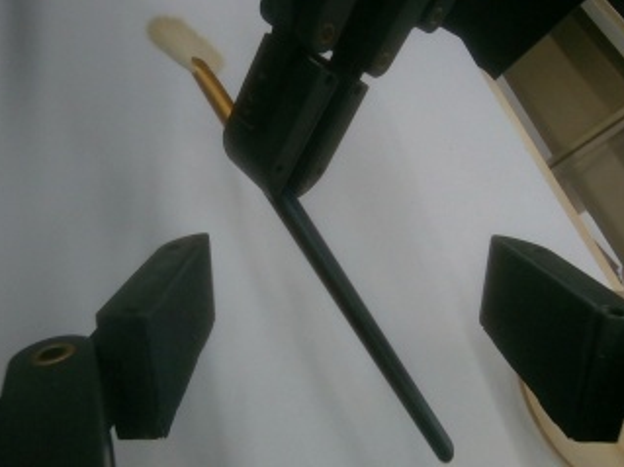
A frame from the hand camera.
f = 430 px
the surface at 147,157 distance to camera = 197 millimeters
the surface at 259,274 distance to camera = 197 millimeters
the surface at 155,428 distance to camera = 66 millimeters
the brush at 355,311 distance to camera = 117 millimeters
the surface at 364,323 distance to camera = 116 millimeters
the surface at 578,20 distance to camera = 1469 millimeters
